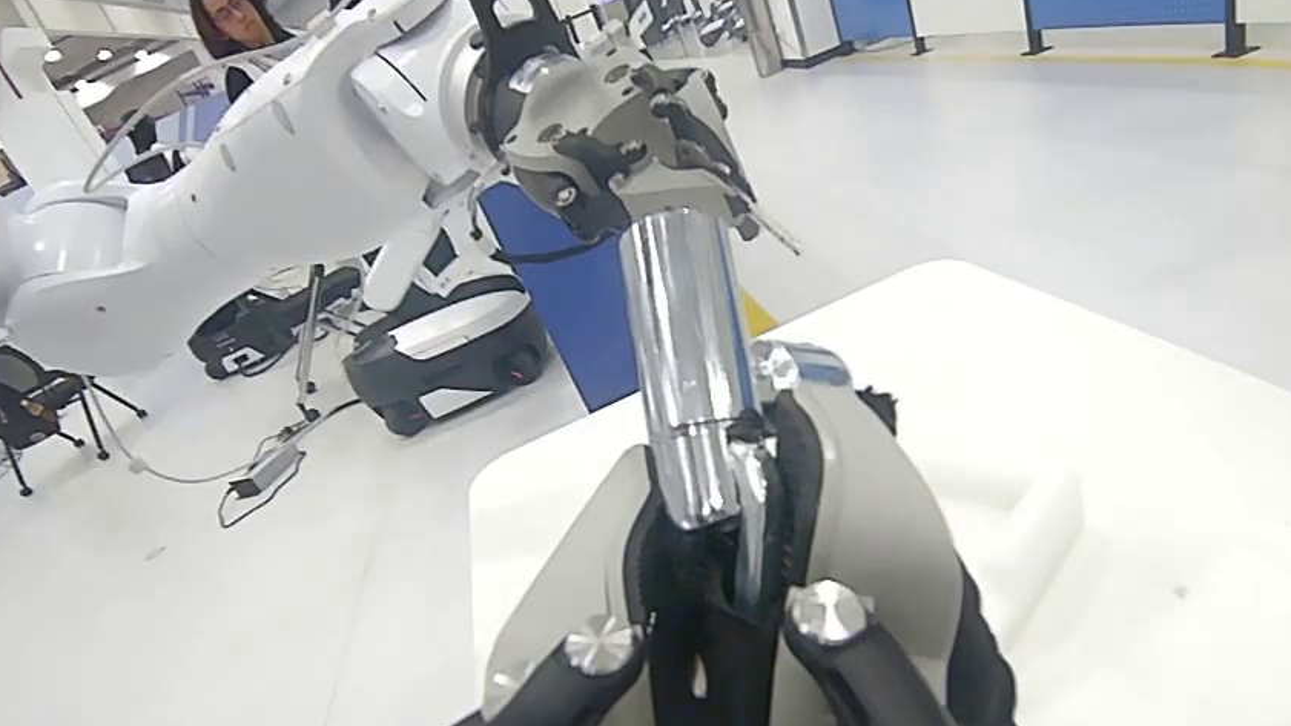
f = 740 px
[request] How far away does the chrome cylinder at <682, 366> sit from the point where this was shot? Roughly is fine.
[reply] Depth: 11 centimeters.
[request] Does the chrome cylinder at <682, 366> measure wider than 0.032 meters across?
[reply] No.
